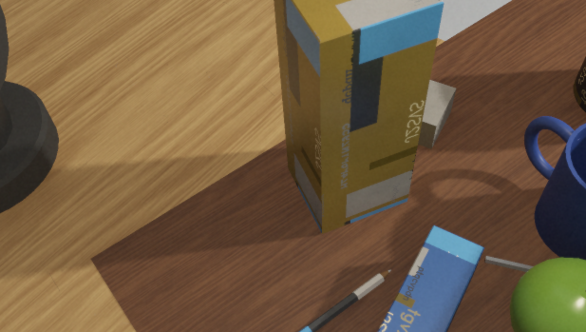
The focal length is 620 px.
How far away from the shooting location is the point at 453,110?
0.567 m

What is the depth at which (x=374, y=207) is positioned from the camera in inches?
19.52

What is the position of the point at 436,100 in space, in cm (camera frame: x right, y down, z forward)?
(12.3, -5.6, 53.4)

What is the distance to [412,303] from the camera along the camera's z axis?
1.341 ft

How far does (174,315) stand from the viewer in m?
0.459

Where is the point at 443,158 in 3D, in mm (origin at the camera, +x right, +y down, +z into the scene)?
(129, -6, 535)

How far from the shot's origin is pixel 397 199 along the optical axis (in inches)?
19.69

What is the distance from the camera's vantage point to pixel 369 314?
0.453 m

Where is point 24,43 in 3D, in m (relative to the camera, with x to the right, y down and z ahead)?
(-0.284, -0.130, 0.651)

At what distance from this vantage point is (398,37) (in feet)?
1.169

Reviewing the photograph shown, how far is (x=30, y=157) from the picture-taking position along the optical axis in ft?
1.689

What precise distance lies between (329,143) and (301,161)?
7.2cm

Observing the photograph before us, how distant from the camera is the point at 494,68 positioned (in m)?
0.596
